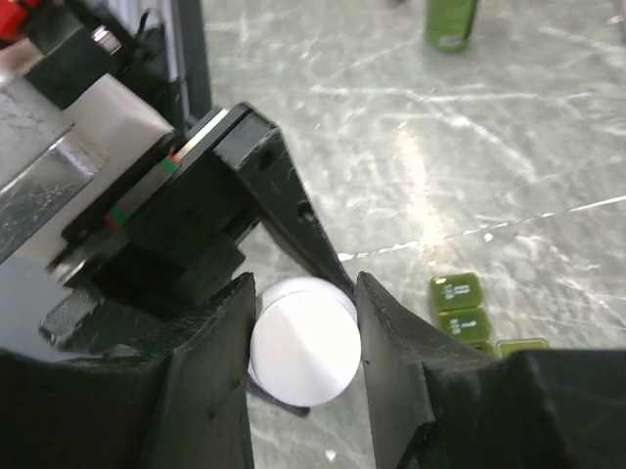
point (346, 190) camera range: 39.4 cm
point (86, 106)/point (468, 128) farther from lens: point (468, 128)
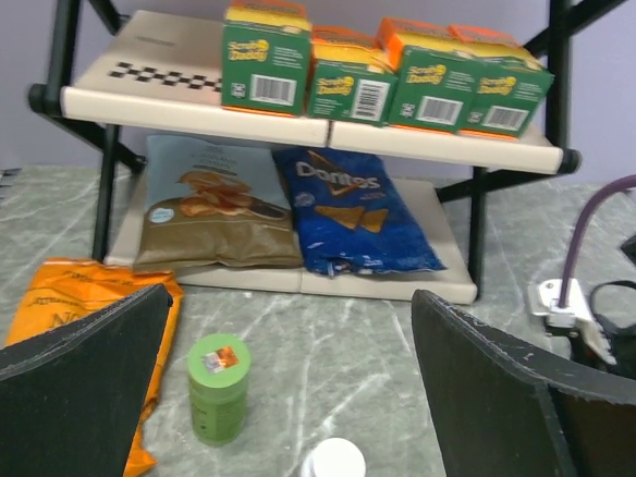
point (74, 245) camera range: 52.8 cm
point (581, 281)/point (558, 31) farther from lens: point (581, 281)
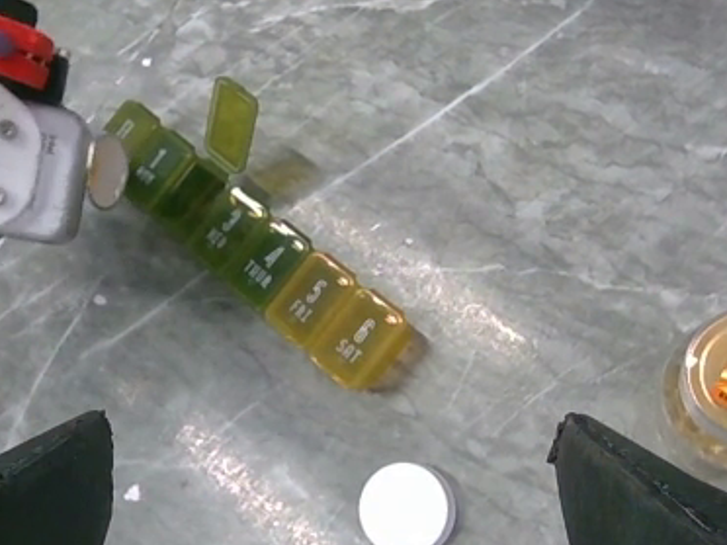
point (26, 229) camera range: 23.5 cm
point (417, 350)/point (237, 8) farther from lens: point (237, 8)
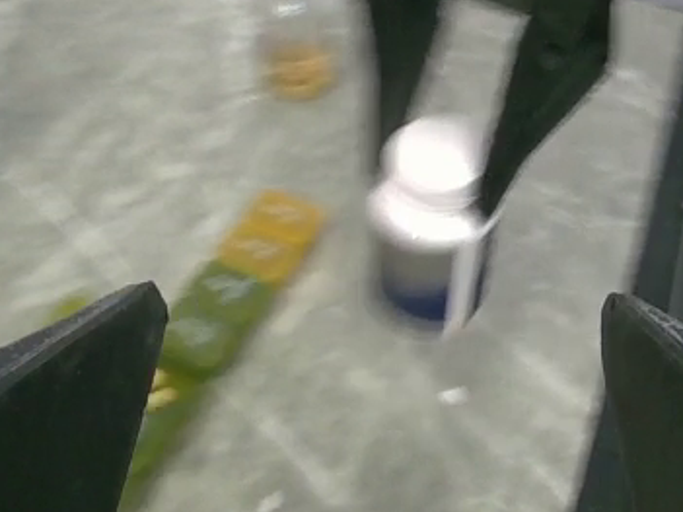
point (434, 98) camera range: 54.8 cm
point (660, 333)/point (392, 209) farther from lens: point (392, 209)
